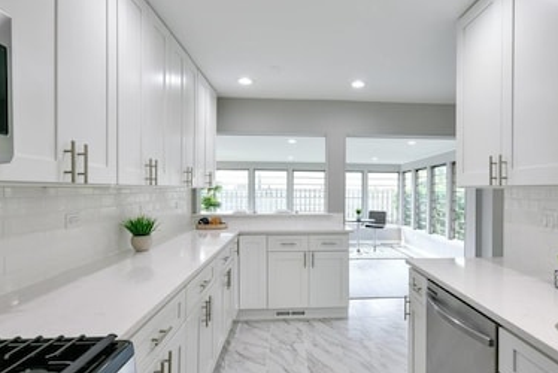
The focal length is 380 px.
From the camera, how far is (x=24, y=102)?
4.30ft

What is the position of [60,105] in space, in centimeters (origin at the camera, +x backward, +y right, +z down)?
(-150, -76, -29)

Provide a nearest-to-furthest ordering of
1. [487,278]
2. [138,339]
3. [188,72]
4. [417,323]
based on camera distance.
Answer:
[138,339]
[487,278]
[417,323]
[188,72]

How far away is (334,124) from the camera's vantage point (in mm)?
4580

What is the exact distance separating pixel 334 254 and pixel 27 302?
9.34ft

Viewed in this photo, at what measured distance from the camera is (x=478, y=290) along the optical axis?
1.60 m

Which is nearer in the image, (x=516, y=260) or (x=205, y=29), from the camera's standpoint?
(x=516, y=260)

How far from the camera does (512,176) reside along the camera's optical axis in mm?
1754

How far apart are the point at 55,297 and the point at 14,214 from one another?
38cm

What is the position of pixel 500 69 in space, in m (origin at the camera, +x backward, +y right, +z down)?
(-1.86, 1.16, -0.61)

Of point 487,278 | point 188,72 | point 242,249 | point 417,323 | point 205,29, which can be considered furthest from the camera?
point 242,249

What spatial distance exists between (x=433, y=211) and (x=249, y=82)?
19.3 ft

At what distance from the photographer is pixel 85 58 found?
170 cm

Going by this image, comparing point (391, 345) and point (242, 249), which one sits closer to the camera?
point (391, 345)

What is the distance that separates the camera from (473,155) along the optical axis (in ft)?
7.01

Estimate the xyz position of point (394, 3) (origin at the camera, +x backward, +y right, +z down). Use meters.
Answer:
(-2.22, 0.71, -1.09)

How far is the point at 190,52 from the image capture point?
3291 millimetres

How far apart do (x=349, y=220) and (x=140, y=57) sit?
9.24 metres

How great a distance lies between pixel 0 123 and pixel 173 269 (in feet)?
4.06

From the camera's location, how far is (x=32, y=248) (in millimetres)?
1805

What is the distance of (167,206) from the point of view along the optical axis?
3.69 metres

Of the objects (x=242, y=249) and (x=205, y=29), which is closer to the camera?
(x=205, y=29)

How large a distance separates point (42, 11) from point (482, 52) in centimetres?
203
